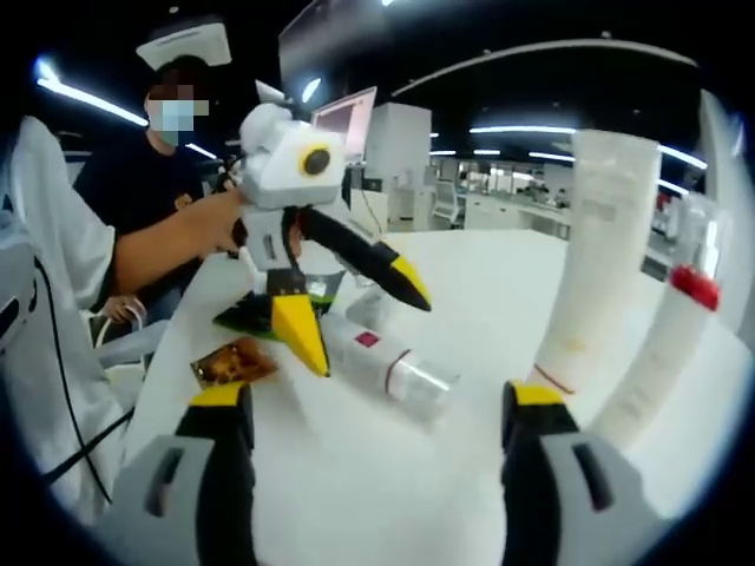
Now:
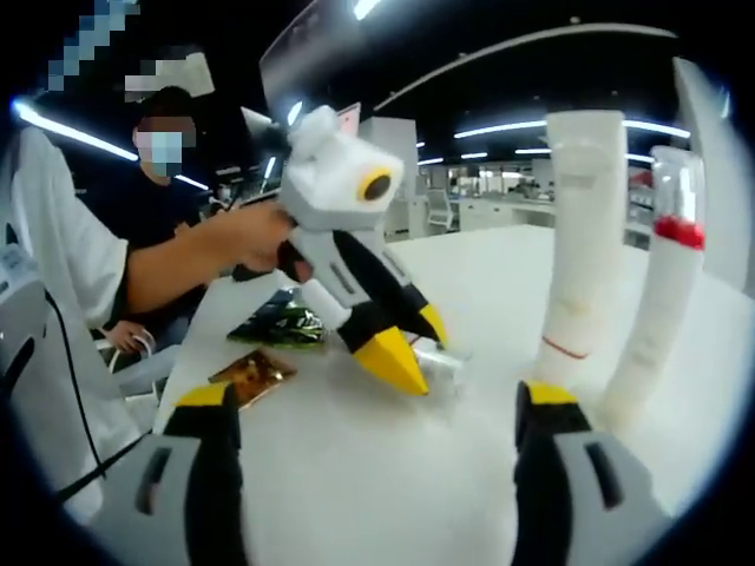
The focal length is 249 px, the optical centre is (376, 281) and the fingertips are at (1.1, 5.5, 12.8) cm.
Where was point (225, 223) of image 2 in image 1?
[207, 204]
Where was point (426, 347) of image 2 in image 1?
[415, 361]
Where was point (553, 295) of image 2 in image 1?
[554, 322]
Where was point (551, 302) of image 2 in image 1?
[550, 328]
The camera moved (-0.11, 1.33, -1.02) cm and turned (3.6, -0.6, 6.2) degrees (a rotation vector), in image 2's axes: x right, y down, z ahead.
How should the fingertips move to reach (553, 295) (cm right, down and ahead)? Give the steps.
Same point in image 1: (554, 322)
Lens distortion: too large to triangulate
Depth ~ 13.5 cm
Right of the camera ~ 11.8 cm
Down from the camera ~ 0.9 cm
Offset = (right, down, depth) - fingertips = (11.8, 0.9, 13.5) - (1.1, 5.5, 12.8) = (10.7, -4.6, 0.7) cm
Between the fingers? no
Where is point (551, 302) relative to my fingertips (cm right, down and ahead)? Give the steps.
Same point in image 1: (550, 328)
Lens distortion: too large to triangulate
Depth ~ 13.8 cm
Right of the camera ~ 11.9 cm
Down from the camera ~ 1.4 cm
Offset = (right, down, depth) - fingertips = (11.9, 1.4, 13.8) - (1.1, 5.5, 12.8) = (10.8, -4.1, 1.0) cm
Between the fingers? no
